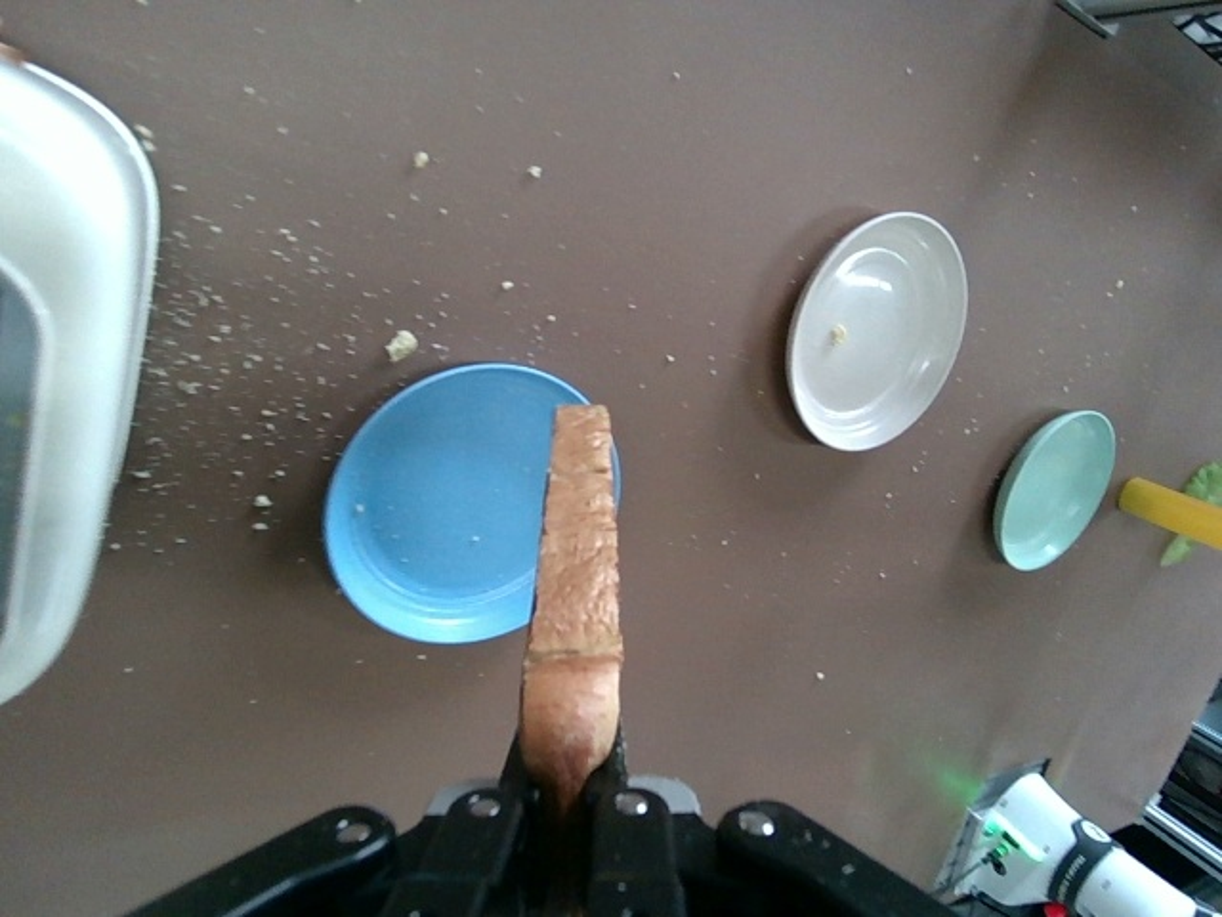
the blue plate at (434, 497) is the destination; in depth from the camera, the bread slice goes farther
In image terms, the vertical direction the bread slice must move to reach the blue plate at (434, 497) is up.
